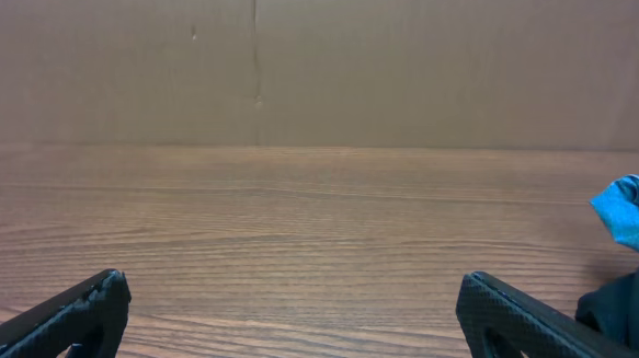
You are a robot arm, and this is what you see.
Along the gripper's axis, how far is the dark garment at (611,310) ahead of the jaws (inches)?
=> Around 4.1 in forward.
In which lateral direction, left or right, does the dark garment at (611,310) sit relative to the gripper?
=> Going by the photo, right.
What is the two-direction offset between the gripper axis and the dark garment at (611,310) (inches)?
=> Shift 8.4 in right and 4.7 in down.
